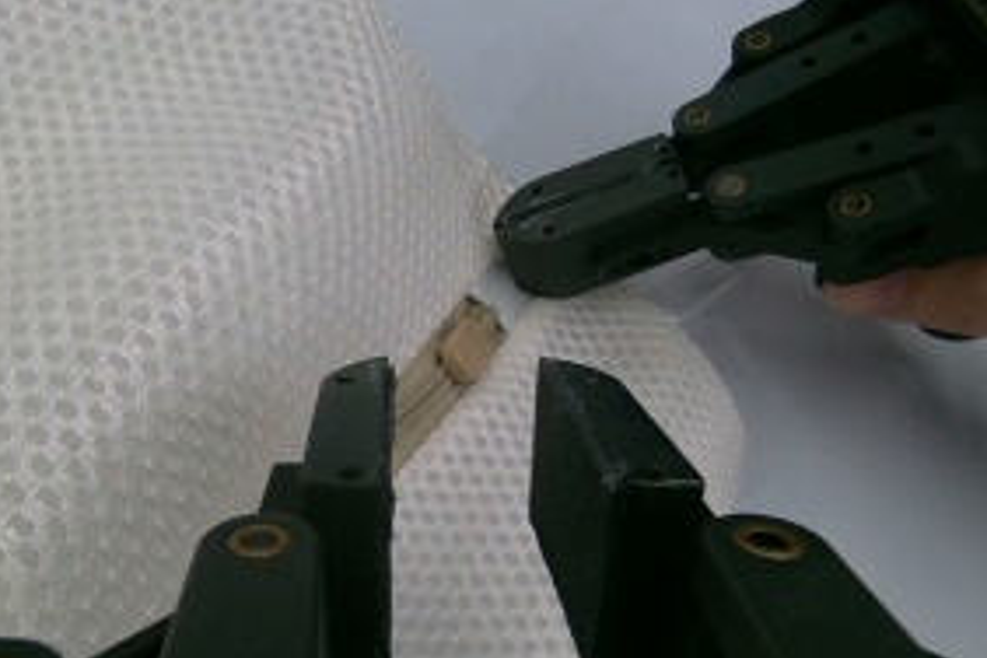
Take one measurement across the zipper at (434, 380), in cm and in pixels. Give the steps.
Real size ≈ 1.2 cm
Edge pixels: (410, 360), (456, 398)
Size in the image = √((456 - 410)² + (398 - 360)²) = 60 px
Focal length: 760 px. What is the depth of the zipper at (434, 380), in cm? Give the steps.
Depth = focal length × real size / size in the image = 760 × 1.2 / 60 = 15.2 cm
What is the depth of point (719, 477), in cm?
17.1
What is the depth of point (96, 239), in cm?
12.6
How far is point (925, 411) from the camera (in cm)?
23.1
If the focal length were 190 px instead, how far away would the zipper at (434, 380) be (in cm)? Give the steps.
Depth = focal length × real size / size in the image = 190 × 1.2 / 60 = 3.8 cm
